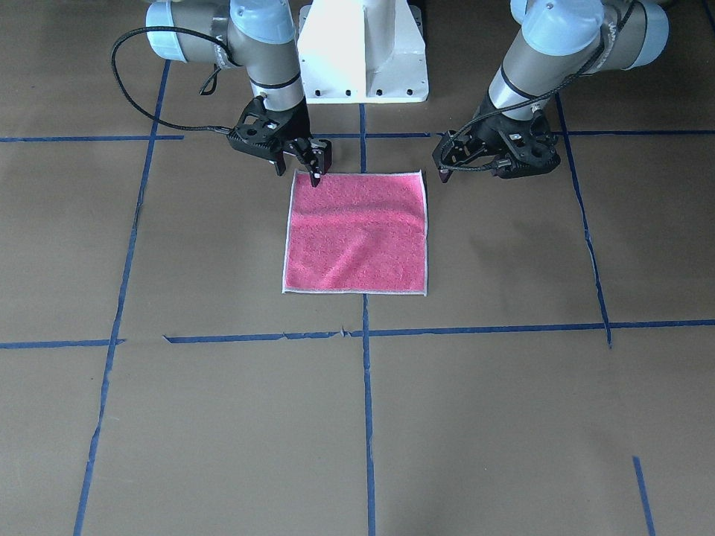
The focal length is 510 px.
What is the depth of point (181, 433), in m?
0.76
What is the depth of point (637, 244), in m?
0.93
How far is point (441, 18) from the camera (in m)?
1.14
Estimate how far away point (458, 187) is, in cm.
96.0
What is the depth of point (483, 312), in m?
0.86
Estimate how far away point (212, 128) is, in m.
0.99
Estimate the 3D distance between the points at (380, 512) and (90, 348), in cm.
51.6
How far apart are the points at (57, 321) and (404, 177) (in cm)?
62.6
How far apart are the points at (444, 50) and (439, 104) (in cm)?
15.3
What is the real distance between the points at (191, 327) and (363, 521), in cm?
39.9
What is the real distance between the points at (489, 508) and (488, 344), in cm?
24.3
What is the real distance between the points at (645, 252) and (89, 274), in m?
0.96
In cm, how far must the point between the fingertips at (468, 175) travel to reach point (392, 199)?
16.8
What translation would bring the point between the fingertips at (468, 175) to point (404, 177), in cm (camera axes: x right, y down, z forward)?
-10.1, -2.1, 13.4
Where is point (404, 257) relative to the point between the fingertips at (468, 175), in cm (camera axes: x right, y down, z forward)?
-10.2, 13.1, 6.4
